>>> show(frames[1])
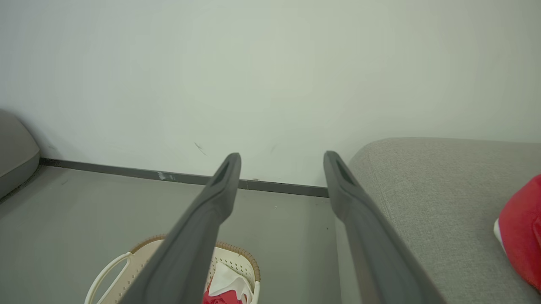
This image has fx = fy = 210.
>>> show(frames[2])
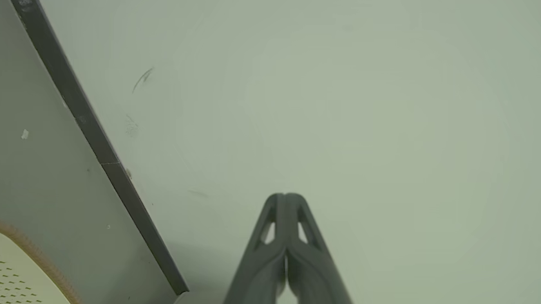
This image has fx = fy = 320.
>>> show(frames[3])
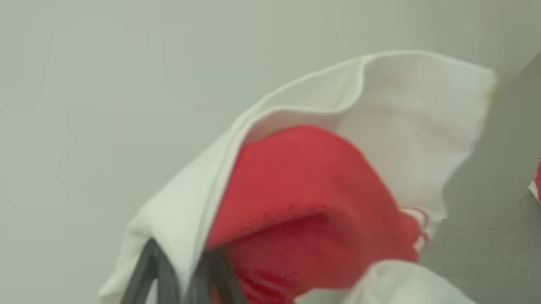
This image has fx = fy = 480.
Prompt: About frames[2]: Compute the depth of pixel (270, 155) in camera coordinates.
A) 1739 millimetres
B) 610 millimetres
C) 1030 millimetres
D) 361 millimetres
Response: B

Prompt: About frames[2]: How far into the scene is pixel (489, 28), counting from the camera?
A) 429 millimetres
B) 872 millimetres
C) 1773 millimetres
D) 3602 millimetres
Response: A

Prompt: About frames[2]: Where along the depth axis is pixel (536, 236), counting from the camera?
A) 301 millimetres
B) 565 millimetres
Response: B

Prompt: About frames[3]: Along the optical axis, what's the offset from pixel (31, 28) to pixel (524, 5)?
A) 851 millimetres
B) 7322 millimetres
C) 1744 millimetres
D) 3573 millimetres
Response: A

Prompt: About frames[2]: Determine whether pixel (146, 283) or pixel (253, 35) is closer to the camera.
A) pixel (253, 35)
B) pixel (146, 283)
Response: A

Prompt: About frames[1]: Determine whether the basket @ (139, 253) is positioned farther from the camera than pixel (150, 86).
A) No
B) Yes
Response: A

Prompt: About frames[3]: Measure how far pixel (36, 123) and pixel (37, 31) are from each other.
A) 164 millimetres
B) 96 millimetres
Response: B

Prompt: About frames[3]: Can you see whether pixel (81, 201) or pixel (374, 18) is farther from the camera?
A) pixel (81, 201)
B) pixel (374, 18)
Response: B

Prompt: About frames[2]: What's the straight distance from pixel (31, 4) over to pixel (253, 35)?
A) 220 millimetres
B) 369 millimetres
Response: B

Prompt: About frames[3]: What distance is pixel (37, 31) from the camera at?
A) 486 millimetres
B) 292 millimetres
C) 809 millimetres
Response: A

